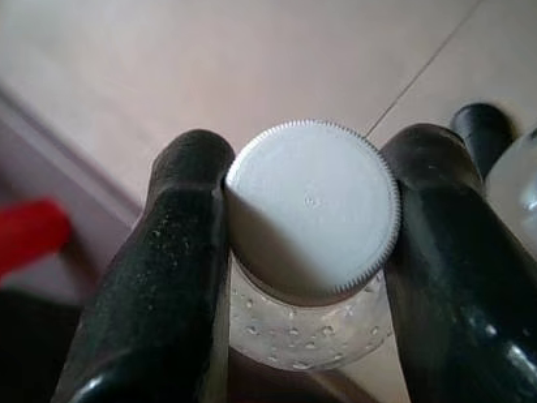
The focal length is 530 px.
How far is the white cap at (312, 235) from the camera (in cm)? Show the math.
True size ≈ 2.8 cm
Endpoints: (312, 121), (312, 304)
Size in pixels = 304 - 121 = 183 px
Depth = focal length × true size / size in pixels = 530 × 2.8 / 183 = 8.1 cm
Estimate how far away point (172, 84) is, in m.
0.688
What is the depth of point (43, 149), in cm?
76.4
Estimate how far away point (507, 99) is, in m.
0.579
